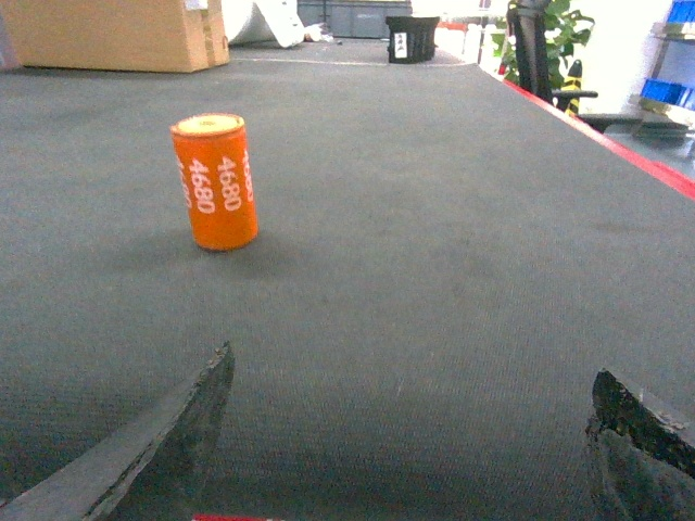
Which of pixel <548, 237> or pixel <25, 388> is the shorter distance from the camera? Pixel <25, 388>
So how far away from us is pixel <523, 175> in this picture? Roughly 46.1 cm
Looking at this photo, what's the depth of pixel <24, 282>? Roughly 27.0 cm
